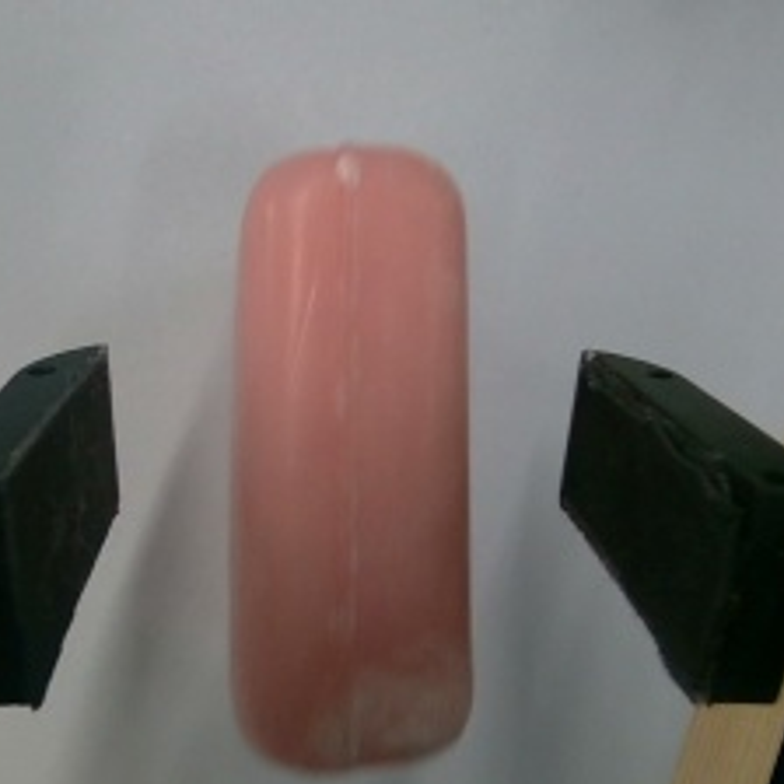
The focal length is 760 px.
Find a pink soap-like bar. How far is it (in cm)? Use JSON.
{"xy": [351, 680], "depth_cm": 8.8}
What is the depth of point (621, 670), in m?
0.15
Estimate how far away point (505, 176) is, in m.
0.15
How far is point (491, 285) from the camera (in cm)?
15.2
